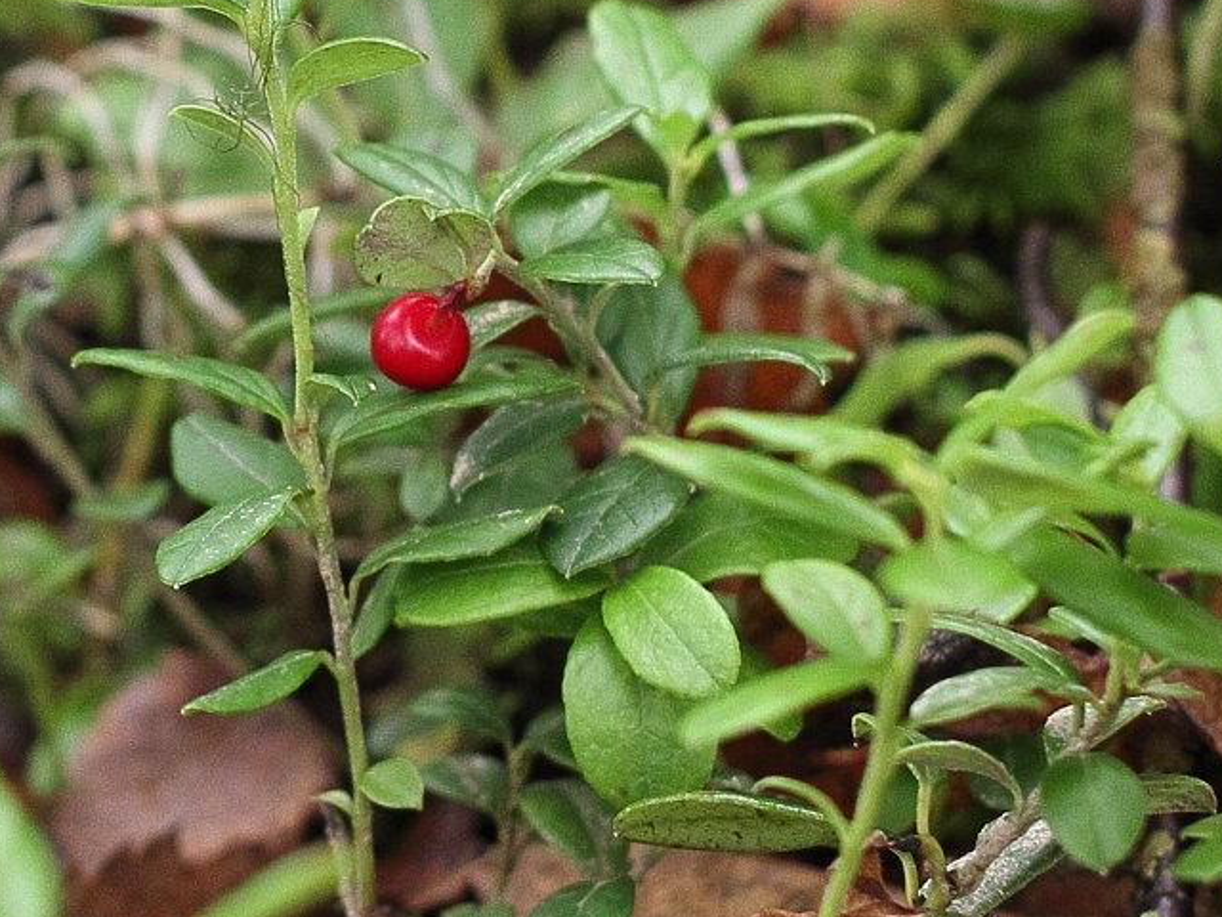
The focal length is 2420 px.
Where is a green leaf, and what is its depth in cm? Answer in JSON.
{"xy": [772, 486], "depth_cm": 16.0}
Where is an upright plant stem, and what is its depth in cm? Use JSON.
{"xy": [856, 831], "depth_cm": 16.6}
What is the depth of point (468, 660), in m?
0.241
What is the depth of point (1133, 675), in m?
0.178
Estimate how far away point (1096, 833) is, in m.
0.168
